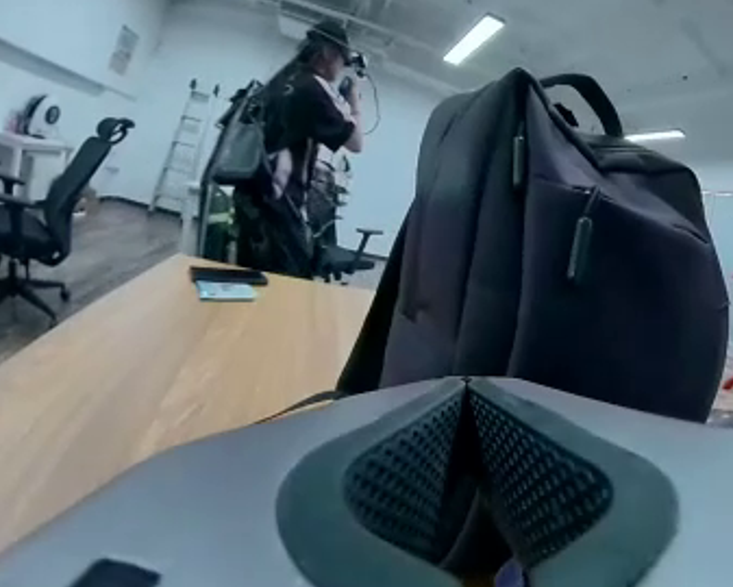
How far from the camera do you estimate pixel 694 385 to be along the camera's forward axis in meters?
0.160

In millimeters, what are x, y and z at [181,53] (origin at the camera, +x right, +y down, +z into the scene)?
(-2794, -3081, 3754)

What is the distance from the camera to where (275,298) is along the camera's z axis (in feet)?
2.419

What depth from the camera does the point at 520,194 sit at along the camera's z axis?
0.514 ft

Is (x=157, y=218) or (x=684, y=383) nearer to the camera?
(x=684, y=383)

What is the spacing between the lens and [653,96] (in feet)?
10.011

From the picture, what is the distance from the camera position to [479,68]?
3838mm

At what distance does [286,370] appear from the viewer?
0.489m

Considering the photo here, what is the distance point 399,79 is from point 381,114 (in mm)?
595

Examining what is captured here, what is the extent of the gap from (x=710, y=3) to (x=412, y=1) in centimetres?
344.7

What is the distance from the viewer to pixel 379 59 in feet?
12.337

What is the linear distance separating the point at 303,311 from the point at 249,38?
16.214ft

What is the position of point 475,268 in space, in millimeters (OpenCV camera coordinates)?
(57, -12, 168)

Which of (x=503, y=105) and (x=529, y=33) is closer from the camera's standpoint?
(x=503, y=105)

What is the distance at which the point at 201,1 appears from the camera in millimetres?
3506

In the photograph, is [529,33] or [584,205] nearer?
[584,205]

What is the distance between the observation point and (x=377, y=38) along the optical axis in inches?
137.53

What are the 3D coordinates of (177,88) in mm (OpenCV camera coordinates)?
(-2780, -2609, 3913)

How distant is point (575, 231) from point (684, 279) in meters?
0.098

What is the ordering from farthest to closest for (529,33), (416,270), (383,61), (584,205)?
(383,61), (529,33), (416,270), (584,205)

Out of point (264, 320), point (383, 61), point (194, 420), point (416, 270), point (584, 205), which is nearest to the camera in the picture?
point (584, 205)

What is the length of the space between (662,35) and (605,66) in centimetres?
106.0

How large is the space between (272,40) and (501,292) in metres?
5.272
